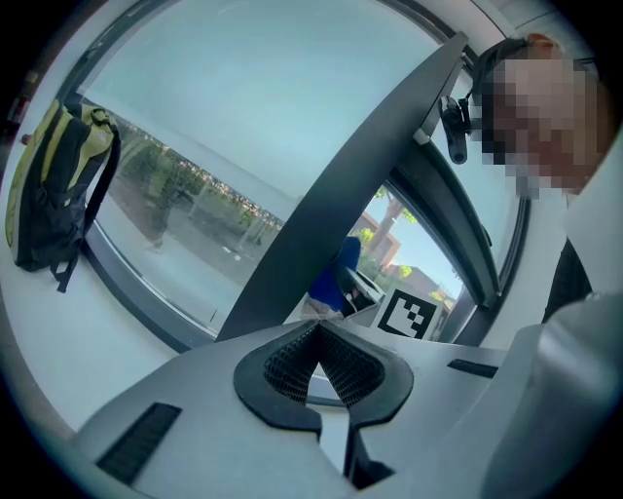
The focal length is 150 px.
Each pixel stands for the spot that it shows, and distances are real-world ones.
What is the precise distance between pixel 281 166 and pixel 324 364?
302 mm

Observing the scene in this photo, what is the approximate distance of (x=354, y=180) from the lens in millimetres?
182

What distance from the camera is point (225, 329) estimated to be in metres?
0.191

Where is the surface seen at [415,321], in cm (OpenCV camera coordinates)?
(11.0, 8.1, 13.5)

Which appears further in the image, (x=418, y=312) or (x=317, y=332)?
(x=418, y=312)

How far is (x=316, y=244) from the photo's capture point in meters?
0.190

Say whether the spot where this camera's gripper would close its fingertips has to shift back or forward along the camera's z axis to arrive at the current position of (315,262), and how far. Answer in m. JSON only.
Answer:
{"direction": "forward", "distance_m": 0.084}

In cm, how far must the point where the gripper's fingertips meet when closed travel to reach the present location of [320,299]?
15.8

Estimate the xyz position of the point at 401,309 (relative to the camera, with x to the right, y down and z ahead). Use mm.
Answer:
(98, 70, 148)

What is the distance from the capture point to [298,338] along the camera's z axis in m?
0.078

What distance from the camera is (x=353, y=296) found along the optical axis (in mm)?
217

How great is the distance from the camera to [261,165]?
0.831 ft

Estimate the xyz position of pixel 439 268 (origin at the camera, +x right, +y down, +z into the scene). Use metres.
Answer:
(0.433, 0.071, 0.425)

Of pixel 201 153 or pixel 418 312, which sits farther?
pixel 201 153

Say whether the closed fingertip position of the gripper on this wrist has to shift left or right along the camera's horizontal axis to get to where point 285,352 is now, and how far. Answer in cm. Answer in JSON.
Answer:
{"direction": "left", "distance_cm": 2.4}

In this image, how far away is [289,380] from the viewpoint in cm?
6.9

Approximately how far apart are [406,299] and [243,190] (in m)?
0.327

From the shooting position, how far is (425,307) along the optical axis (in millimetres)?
133

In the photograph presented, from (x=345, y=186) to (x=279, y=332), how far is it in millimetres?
176

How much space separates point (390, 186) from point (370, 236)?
133 mm

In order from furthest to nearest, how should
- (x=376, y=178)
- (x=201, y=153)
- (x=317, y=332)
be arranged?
1. (x=201, y=153)
2. (x=376, y=178)
3. (x=317, y=332)

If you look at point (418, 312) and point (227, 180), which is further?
point (227, 180)

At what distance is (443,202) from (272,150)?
380 millimetres

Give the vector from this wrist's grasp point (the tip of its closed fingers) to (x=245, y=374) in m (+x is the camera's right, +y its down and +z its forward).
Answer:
(-0.035, -0.004, -0.066)

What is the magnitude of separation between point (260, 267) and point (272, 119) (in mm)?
279

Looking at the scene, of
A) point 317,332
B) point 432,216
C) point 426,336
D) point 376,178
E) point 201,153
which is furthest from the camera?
point 432,216

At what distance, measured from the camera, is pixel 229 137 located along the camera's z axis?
231mm
